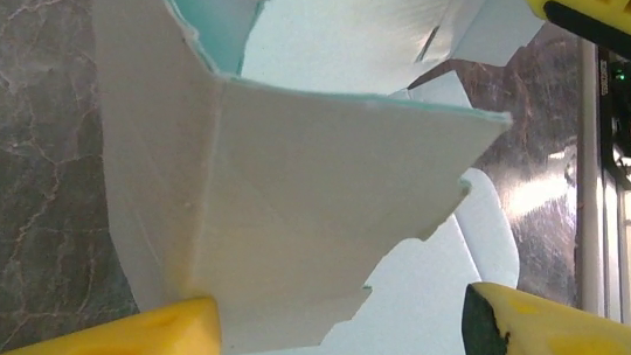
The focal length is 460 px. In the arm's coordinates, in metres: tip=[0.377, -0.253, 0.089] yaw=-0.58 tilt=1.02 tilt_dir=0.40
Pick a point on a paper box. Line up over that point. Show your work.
Paper box: pixel (265, 2)
Going straight down, the gripper lands at: (312, 307)
Offset right in the image ≈ -0.041 m
Offset up in the image ≈ 0.037 m
Image right, in the arm's axes = (cos(yaw), sin(yaw)) = (cos(-0.58), sin(-0.58)) = (0.836, -0.548)
Image up, in the arm's axes = (-sin(yaw), cos(yaw)) = (0.548, 0.836)
Move = offset right × image right + offset up × image up = -0.041 × (0.836, -0.548) + 0.037 × (0.548, 0.836) = (-0.014, 0.053) m
Goal = tip + move = (0.377, -0.253) + (-0.014, 0.053) = (0.363, -0.200) m
Length of the move = √((-0.014)² + 0.053²) = 0.055 m
Lined up to begin with (within 0.02 m)? 0.055 ≥ 0.02, so no
